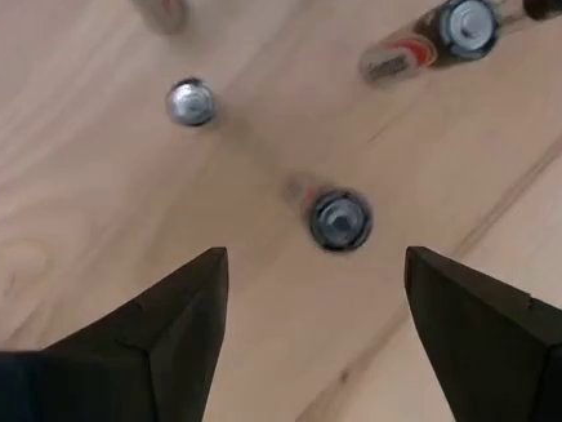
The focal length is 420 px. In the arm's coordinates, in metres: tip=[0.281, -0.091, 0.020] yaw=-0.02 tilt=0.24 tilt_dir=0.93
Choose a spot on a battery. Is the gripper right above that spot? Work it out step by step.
Battery: at (450, 39)
Going straight down, the gripper lands at: (296, 238)
Gap right in the image ≈ 0.023 m
Gap up in the image ≈ 0.053 m
Image right, in the arm's axes = (cos(yaw), sin(yaw)) = (cos(-0.02), sin(-0.02)) = (1.000, -0.020)
Image up, in the arm's axes = (-sin(yaw), cos(yaw)) = (0.020, 1.000)
Move = gap right × image right + gap up × image up = 0.023 × (1.000, -0.020) + 0.053 × (0.020, 1.000) = (0.024, 0.053) m
Goal = tip + move = (0.281, -0.091) + (0.024, 0.053) = (0.305, -0.038) m
Length of the move = √(0.024² + 0.053²) = 0.058 m
Lined up (within 0.02 m)? 0.058 ≥ 0.02, so no
